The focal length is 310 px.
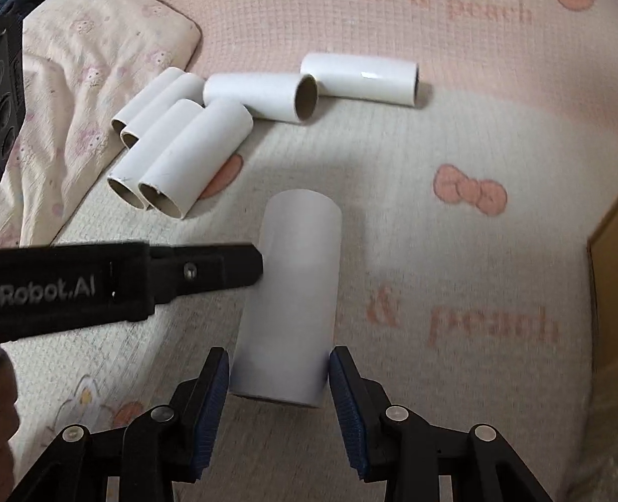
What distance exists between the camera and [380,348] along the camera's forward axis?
5.78 inches

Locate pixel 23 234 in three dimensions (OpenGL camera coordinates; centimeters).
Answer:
(-27.8, 2.3, -20.5)

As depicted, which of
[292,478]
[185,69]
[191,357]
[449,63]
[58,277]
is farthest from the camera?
[185,69]

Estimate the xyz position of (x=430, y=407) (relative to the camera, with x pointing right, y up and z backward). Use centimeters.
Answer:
(6.1, -7.4, -12.7)

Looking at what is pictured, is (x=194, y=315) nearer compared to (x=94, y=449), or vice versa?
(x=94, y=449)

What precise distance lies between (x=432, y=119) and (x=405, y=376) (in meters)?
0.20

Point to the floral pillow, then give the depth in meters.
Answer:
(84, 61), 0.243 meters

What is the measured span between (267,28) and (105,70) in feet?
0.65

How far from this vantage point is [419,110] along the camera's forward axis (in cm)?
23.0

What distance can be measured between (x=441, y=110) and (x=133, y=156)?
257mm

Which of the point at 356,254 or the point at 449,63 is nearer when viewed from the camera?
the point at 356,254

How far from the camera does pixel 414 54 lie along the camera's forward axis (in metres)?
0.26

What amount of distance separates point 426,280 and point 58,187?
0.34m

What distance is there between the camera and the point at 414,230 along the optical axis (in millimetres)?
177

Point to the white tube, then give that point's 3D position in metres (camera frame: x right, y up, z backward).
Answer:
[292,297], at (-0.007, -0.020, -0.131)

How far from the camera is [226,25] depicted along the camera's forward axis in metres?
0.30

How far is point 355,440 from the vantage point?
7.3 cm

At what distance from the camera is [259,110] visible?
233mm

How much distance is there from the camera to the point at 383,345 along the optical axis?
14.8 centimetres
